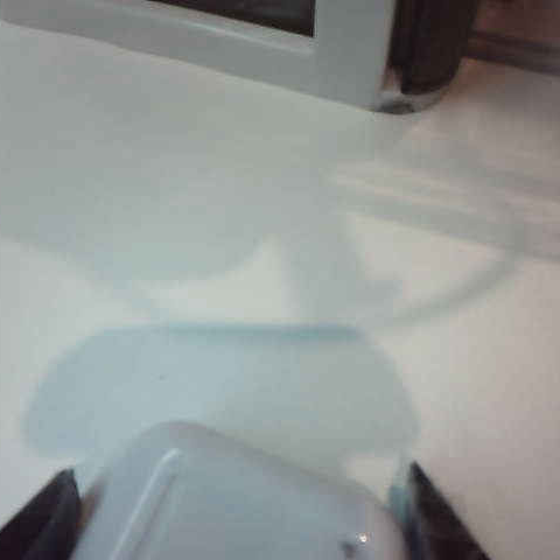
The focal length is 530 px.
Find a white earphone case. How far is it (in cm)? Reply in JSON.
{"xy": [235, 509], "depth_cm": 8.6}
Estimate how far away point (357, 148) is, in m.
0.15
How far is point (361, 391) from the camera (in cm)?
11.3
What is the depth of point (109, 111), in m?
0.15
